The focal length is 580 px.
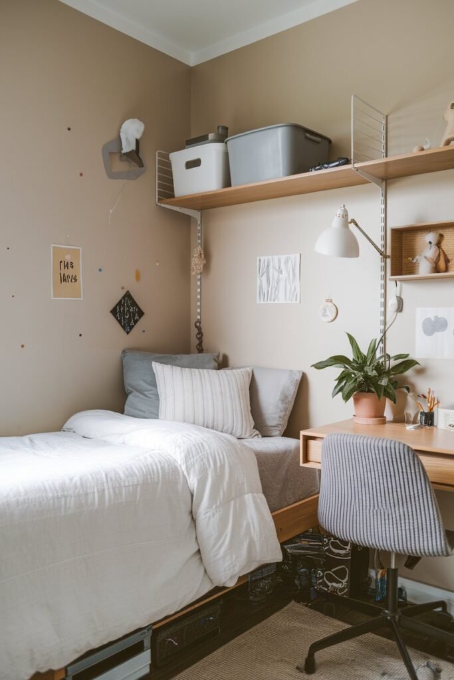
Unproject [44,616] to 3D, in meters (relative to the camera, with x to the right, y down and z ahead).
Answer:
(-0.50, 0.75, 1.57)

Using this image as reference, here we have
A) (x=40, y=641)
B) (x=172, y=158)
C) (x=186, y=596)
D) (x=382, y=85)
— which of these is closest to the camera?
(x=40, y=641)

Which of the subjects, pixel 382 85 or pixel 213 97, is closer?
pixel 382 85

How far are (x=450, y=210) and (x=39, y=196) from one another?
1.86 metres

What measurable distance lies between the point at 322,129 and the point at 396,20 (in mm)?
568

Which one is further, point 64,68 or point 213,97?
point 213,97

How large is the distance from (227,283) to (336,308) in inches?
28.6

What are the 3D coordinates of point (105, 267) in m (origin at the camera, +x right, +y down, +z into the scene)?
(-0.63, -0.38, 3.01)

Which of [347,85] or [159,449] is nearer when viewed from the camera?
[159,449]

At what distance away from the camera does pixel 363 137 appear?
275 cm

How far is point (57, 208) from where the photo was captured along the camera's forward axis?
279cm

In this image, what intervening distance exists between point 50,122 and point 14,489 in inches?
72.4

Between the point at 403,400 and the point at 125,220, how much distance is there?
1705mm

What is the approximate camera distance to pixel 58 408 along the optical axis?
282 centimetres

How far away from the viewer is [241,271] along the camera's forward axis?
3256 millimetres

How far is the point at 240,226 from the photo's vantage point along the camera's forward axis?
10.7 ft

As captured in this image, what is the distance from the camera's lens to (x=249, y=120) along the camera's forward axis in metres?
3.22

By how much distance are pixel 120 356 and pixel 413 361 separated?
58.7 inches

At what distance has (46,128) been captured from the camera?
2.73 metres

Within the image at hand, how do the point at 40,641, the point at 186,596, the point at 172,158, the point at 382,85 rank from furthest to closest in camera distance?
the point at 172,158
the point at 382,85
the point at 186,596
the point at 40,641

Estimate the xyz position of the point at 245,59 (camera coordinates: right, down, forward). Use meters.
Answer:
(0.10, -1.56, 3.22)

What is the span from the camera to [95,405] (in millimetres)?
2996

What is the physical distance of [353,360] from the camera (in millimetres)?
2592
